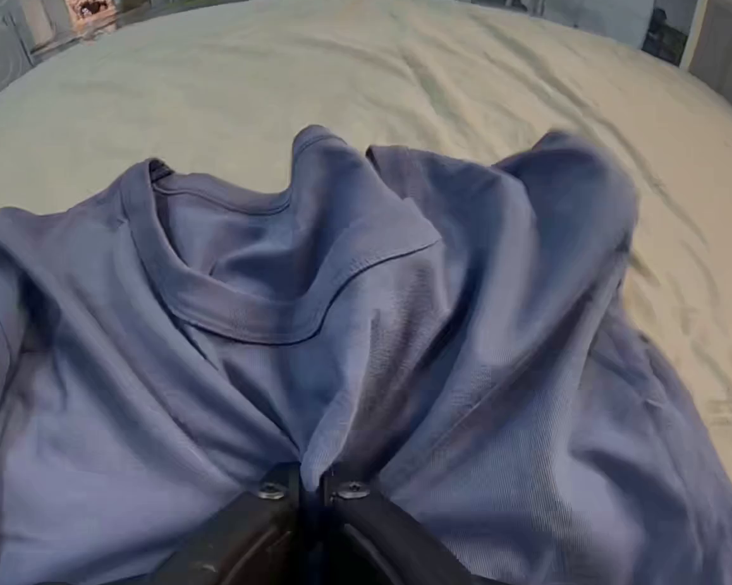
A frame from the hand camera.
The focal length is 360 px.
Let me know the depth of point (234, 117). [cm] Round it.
23cm
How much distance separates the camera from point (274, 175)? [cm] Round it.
19cm
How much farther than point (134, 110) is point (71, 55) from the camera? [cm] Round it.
28cm
